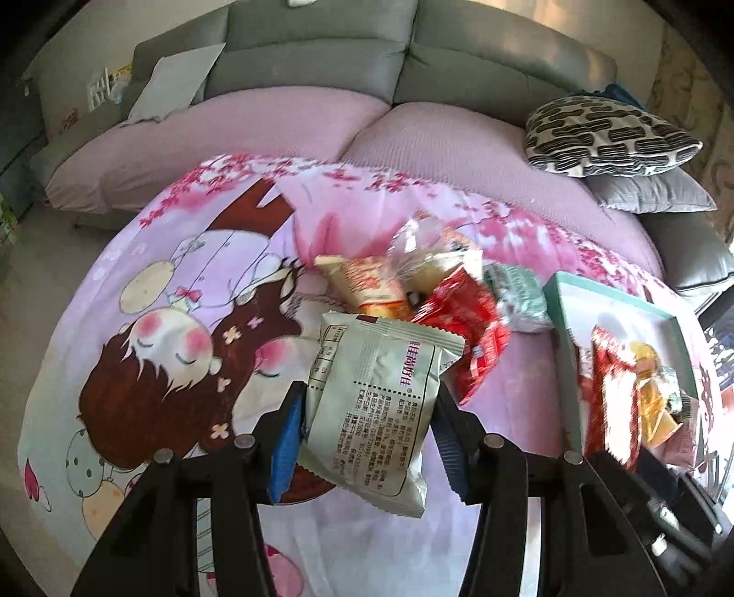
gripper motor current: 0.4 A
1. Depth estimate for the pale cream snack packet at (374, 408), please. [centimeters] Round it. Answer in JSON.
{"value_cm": 10}
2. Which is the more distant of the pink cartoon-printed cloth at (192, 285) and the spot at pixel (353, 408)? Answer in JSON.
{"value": "pink cartoon-printed cloth at (192, 285)"}
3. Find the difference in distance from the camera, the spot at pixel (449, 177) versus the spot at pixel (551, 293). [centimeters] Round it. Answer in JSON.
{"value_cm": 14}
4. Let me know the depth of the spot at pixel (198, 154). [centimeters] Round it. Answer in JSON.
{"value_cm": 43}
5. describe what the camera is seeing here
A black gripper is holding a pale printed packet over a table with a cartoon-print cloth, with more wrapped packets, an open tray and a sofa beyond.
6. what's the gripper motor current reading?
The gripper motor current is 0.4 A.
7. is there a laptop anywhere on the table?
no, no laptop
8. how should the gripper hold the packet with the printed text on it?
gently, so the contents don't get crushed
